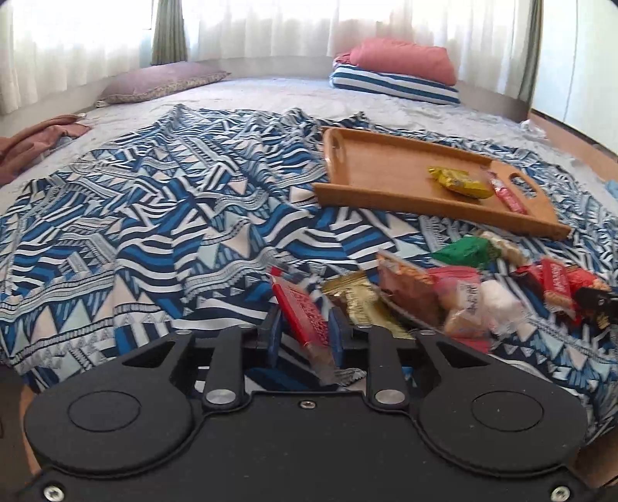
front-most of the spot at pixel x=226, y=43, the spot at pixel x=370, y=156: The spot at pixel x=370, y=156
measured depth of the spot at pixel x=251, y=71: 152 cm
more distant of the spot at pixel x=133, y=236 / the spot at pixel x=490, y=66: The spot at pixel x=490, y=66
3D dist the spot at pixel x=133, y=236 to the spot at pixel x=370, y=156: 36 cm
